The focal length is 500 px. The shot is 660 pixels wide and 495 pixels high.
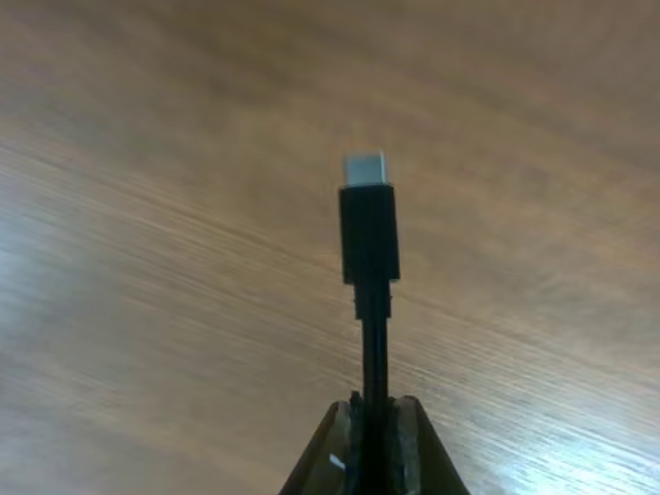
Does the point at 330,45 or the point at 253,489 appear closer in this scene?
the point at 330,45

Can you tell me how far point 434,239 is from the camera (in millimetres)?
193

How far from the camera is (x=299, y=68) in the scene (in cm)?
19.2

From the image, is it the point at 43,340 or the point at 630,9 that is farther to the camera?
the point at 43,340

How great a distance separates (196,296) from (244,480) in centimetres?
8.1

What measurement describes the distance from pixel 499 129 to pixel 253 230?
0.340 ft

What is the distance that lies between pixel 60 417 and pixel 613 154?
0.251 m

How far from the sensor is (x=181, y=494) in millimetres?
216

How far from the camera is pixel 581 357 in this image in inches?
7.51

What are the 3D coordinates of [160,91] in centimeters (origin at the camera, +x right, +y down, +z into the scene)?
(-6.7, -6.2, 19.9)

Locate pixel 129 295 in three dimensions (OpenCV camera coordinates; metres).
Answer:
(-0.082, 0.019, 0.210)

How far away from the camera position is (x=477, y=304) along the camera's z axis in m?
0.193

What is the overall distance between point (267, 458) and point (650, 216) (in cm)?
18.2

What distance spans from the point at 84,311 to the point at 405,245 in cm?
13.5

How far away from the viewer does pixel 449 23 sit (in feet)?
0.603

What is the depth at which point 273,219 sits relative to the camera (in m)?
0.199

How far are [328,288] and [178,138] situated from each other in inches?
3.31

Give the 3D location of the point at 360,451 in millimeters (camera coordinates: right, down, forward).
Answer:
(5, 30, 74)

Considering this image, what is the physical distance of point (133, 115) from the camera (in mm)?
202

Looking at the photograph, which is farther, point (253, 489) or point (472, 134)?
point (253, 489)

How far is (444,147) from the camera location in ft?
0.619
